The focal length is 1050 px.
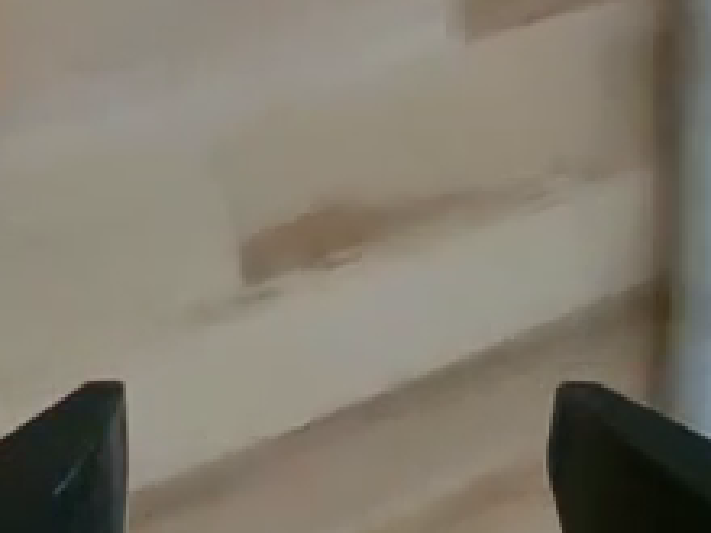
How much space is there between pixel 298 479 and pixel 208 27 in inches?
4.89

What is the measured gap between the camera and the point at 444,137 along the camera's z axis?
0.853 ft

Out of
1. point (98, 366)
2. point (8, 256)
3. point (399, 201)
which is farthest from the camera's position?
point (399, 201)

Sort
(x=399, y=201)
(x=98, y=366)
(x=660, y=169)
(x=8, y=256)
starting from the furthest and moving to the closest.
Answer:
(x=660, y=169) → (x=399, y=201) → (x=98, y=366) → (x=8, y=256)

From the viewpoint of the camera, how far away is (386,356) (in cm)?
27.8

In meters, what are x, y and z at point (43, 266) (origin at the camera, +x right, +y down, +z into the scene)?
(-0.067, 0.000, 0.218)

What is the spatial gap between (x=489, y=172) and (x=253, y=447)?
93mm

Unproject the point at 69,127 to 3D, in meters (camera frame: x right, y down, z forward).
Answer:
(-0.059, -0.028, 0.209)

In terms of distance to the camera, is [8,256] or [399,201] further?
[399,201]

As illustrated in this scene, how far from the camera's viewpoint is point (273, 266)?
24.8 centimetres

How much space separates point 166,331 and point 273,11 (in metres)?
0.08

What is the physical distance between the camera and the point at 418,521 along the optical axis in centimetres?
30.9

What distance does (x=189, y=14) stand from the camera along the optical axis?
214 mm

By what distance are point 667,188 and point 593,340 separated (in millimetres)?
49

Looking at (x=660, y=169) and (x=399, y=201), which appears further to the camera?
(x=660, y=169)

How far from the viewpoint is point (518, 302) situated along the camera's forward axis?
29.6cm

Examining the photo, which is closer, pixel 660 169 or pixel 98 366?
pixel 98 366

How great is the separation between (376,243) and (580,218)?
6.6 centimetres

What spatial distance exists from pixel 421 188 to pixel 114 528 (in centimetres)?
17.7

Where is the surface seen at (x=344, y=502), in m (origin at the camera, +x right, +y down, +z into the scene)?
(-0.004, 0.065, 0.291)

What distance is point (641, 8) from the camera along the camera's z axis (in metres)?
0.28

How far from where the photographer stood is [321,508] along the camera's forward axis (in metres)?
0.29

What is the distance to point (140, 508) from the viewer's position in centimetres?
25.5
